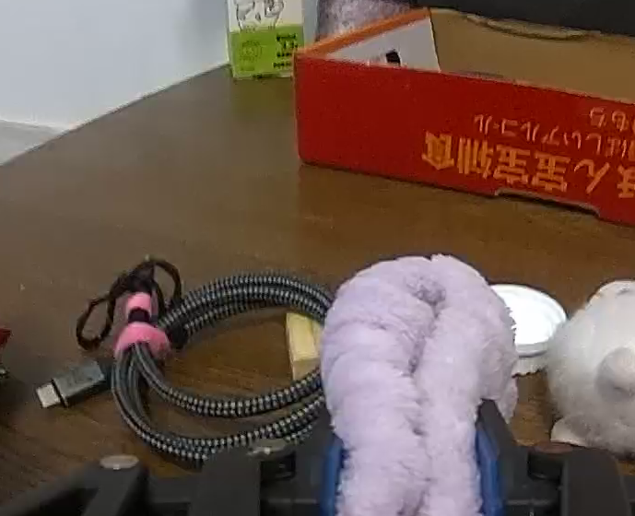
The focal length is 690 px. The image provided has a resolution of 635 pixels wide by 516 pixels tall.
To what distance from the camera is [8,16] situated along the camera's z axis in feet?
3.241

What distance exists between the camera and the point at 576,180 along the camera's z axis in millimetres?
347

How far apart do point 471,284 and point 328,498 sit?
2.84 inches

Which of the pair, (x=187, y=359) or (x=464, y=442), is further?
(x=187, y=359)

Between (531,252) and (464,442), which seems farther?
(531,252)

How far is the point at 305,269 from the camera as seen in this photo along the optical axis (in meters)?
0.318

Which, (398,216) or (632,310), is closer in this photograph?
(632,310)

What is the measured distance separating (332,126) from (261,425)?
0.232 m

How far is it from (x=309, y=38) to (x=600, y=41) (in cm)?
29.2

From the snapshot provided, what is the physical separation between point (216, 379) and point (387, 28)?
0.345 m

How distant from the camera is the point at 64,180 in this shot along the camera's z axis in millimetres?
430

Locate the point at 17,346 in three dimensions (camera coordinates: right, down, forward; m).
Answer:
(-0.128, 0.037, 0.270)

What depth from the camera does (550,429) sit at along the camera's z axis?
214 millimetres

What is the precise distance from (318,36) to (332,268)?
1.334 ft

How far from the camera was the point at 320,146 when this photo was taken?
420 millimetres

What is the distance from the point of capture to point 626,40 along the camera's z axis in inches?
19.34

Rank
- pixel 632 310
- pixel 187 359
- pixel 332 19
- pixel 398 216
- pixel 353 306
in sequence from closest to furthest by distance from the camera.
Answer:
pixel 353 306 → pixel 632 310 → pixel 187 359 → pixel 398 216 → pixel 332 19

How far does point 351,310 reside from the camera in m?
0.146

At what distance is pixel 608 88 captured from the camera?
1.697 ft

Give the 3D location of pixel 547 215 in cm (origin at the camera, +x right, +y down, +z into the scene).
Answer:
(12.5, -2.4, 35.9)

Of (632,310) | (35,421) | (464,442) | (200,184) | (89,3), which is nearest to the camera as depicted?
(464,442)

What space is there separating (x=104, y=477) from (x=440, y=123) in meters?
0.317

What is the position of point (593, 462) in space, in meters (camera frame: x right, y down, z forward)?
(0.038, 0.029, 0.088)
